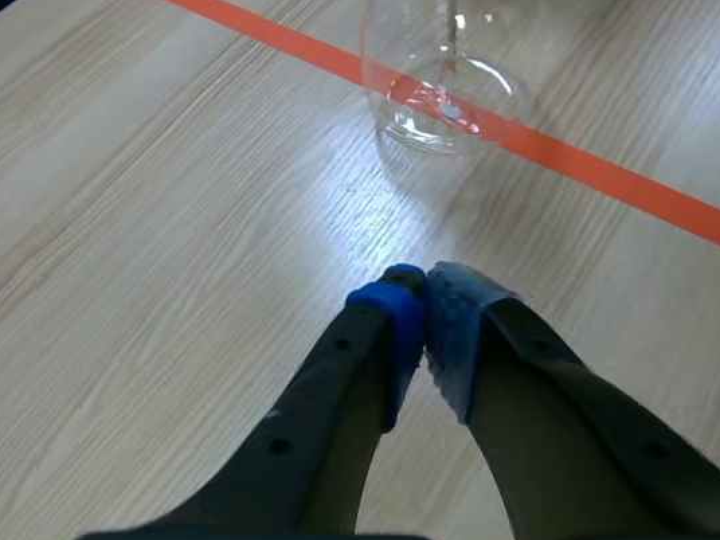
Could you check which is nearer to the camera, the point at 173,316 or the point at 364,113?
the point at 173,316

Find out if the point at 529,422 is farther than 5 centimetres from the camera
yes

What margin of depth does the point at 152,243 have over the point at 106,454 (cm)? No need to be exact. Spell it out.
five centimetres

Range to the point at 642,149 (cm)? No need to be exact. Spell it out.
twenty-seven centimetres

